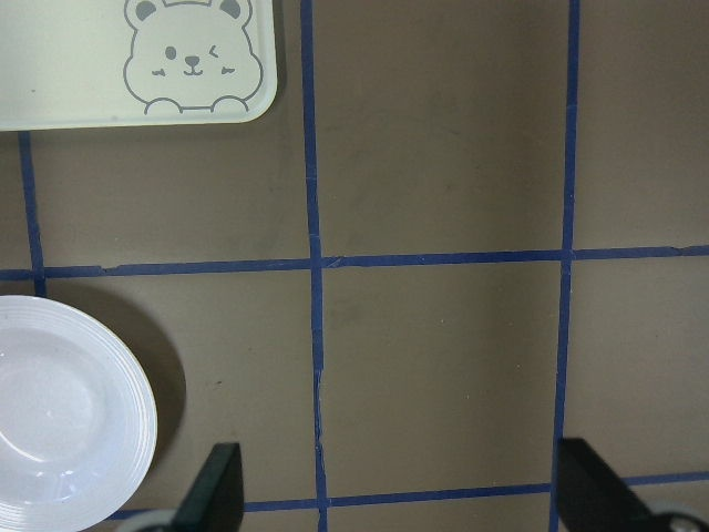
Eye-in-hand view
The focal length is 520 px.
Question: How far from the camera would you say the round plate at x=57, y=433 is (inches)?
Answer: Its depth is about 18.8 in.

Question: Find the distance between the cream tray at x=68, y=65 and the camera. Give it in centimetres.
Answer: Roughly 43.1 cm from the viewpoint.

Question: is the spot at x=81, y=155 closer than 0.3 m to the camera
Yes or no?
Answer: No.

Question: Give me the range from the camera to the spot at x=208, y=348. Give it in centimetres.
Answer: Roughly 48.1 cm from the viewpoint.

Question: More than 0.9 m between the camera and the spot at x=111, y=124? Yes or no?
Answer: No.

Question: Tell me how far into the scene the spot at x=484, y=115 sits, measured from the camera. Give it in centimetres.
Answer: Around 46.5 cm.

